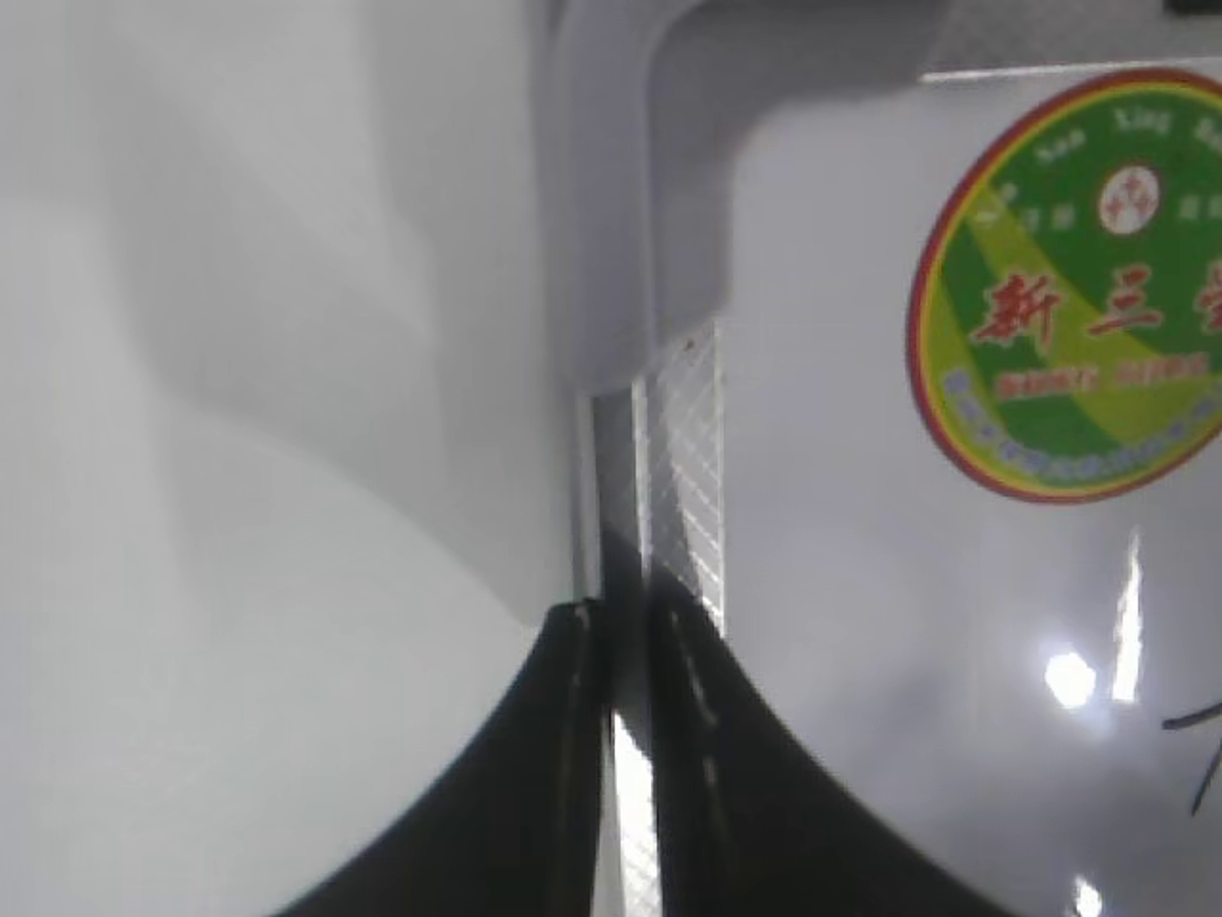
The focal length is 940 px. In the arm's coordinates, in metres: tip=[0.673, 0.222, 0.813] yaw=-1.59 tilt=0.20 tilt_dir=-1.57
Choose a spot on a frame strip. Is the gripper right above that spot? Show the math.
Frame strip: pixel (688, 440)
Spot straight below the gripper: (615, 655)
Offset right in the image ≈ 0.008 m
Offset up in the image ≈ 0.032 m
Image right, in the arm's axes = (cos(yaw), sin(yaw)) = (cos(-1.59), sin(-1.59)) = (-0.019, -1.000)
Image up, in the arm's axes = (-sin(yaw), cos(yaw)) = (1.000, -0.019)
Move = offset right * image right + offset up * image up = 0.008 * (-0.019, -1.000) + 0.032 * (1.000, -0.019) = (0.032, -0.009) m
Target = tip + move = (0.673, 0.222) + (0.032, -0.009) = (0.705, 0.213) m
Distance to move = sqrt(0.032^2 + (-0.009)^2) = 0.033 m
Lined up (within 0.02 m)? 0.033 >= 0.02, so no
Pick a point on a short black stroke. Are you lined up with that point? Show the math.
Short black stroke: pixel (1194, 721)
Spot straight below the gripper: (615, 655)
Offset right in the image ≈ 0.093 m
Offset up in the image ≈ -0.021 m
Image right, in the arm's axes = (cos(yaw), sin(yaw)) = (cos(-1.59), sin(-1.59)) = (-0.019, -1.000)
Image up, in the arm's axes = (-sin(yaw), cos(yaw)) = (1.000, -0.019)
Move = offset right * image right + offset up * image up = 0.093 * (-0.019, -1.000) + (-0.021) * (1.000, -0.019) = (-0.023, -0.093) m
Target = tip + move = (0.673, 0.222) + (-0.023, -0.093) = (0.650, 0.129) m
Distance to move = sqrt((-0.023)^2 + (-0.093)^2) = 0.096 m
Lined up (within 0.02 m)? 0.096 >= 0.02, so no
